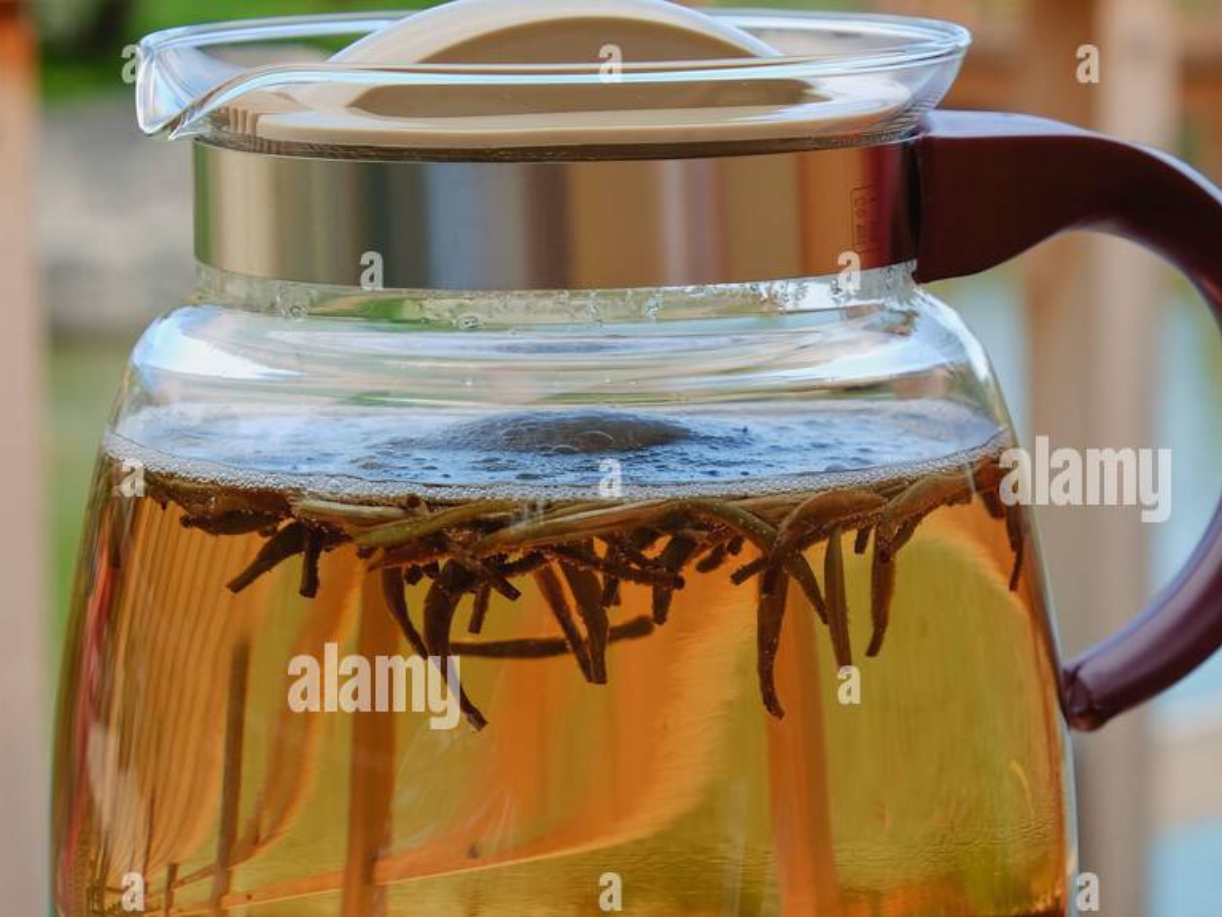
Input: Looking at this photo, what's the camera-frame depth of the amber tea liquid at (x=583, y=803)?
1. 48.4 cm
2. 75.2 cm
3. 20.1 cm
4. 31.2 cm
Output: 1.
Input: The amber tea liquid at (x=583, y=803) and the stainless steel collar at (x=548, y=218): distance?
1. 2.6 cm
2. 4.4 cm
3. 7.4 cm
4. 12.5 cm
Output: 3.
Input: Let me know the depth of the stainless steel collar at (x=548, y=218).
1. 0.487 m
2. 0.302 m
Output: 1.
